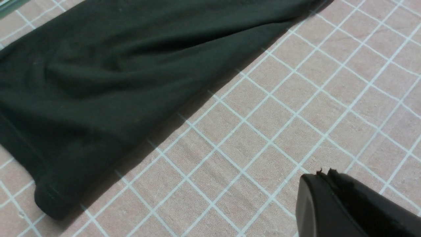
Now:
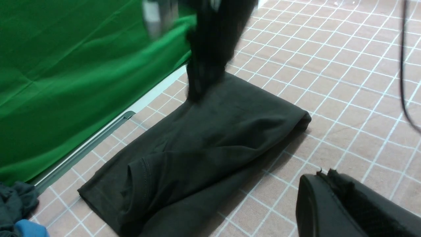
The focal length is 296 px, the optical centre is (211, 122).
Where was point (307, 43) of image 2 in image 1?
out of view
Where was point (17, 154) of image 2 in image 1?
out of view
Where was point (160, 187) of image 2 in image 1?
[106, 73]
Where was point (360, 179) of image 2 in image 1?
[352, 101]
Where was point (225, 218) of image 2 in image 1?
[187, 123]
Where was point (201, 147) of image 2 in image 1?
[167, 30]
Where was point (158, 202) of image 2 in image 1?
[102, 92]
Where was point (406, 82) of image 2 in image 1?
out of view
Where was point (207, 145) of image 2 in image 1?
[175, 28]
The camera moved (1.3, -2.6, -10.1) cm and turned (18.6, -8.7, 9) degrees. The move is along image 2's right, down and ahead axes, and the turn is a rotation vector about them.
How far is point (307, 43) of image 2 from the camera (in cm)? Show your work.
Same point in image 1: out of view, so can't triangulate
Estimated depth ≈ 67.2 cm
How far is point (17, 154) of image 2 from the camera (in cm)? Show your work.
Same point in image 1: out of view, so can't triangulate
Estimated depth ≈ 52.7 cm
